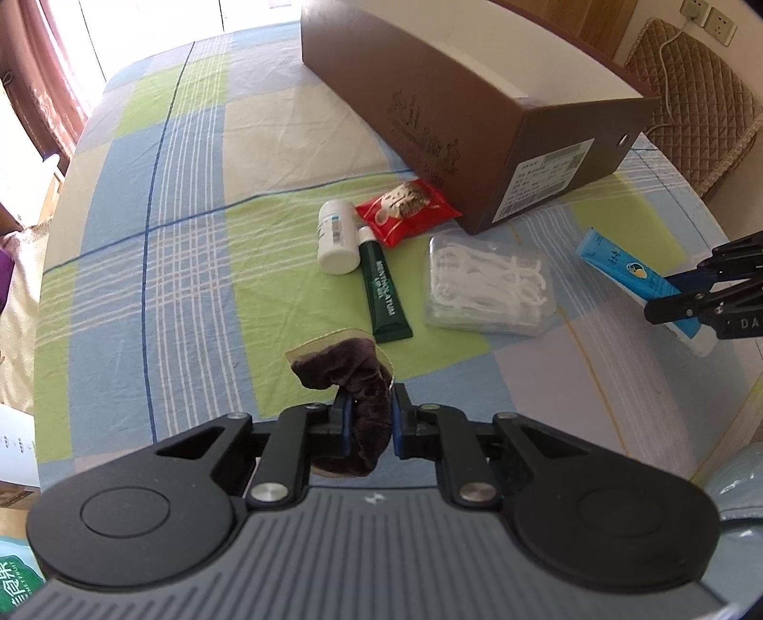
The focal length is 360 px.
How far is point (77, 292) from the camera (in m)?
0.22
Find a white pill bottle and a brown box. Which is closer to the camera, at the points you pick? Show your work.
White pill bottle: at (337, 233), depth ≈ 22.5 cm
Brown box: at (499, 110), depth ≈ 17.4 cm
Comparison: 17.4 < 22.5
Closer to the camera: brown box
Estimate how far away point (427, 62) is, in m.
0.20
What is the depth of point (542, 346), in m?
0.22
